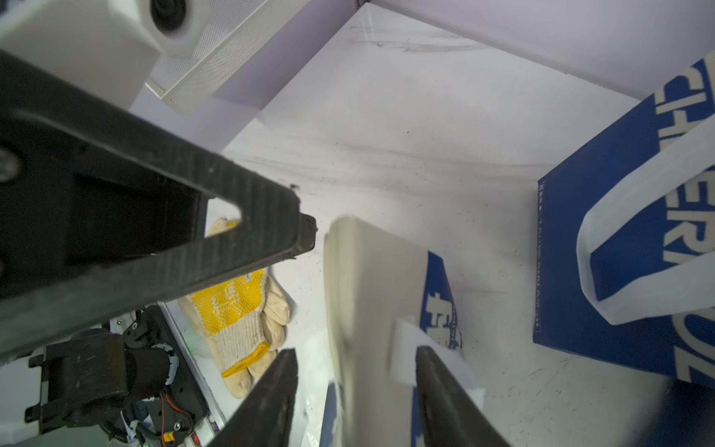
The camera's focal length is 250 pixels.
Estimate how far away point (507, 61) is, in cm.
43.2
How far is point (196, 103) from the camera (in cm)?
36.2
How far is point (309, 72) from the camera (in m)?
0.541
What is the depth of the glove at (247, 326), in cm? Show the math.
Real size ≈ 13.3 cm
Opposite edges: (209, 349), (287, 303)
Apparent size = √((287 − 209)² + (349 − 303)²) = 91 px
Depth = focal length × real size / apparent size = 250 × 13.3 / 91 = 36.5 cm
